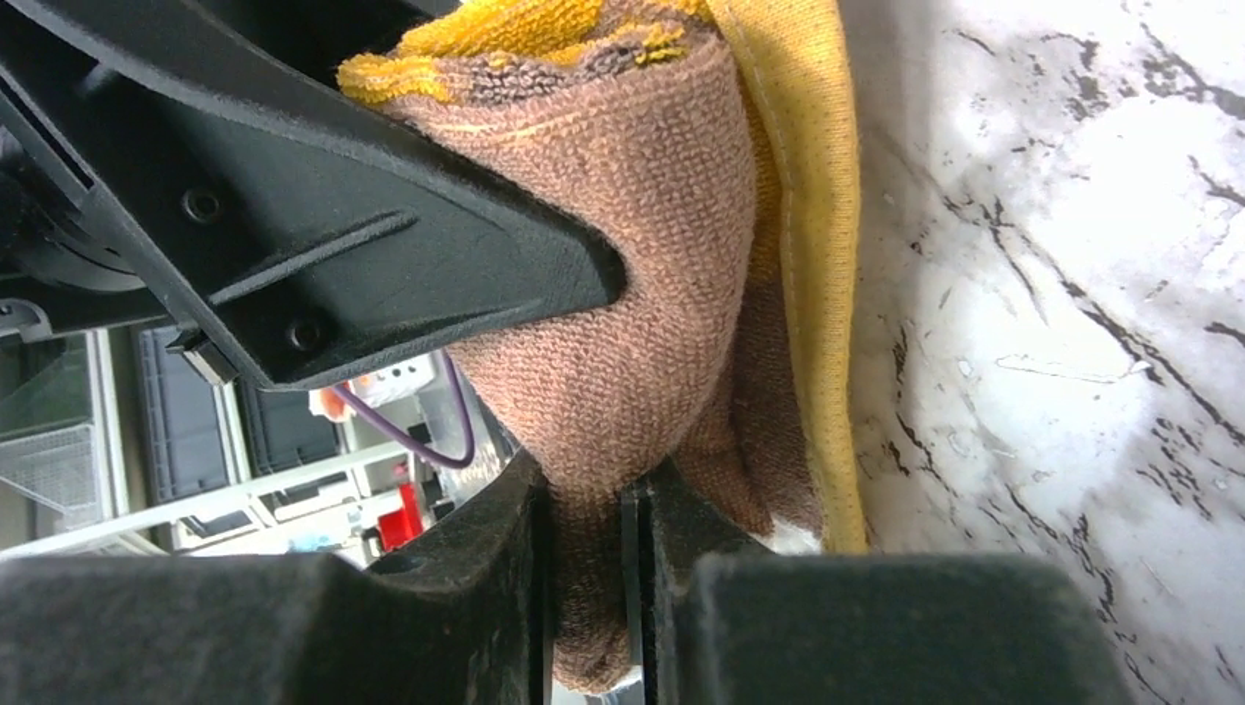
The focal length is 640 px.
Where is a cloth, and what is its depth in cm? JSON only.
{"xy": [577, 91], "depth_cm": 8.8}
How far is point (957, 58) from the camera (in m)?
0.092
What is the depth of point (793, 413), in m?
0.133
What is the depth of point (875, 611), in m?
0.032
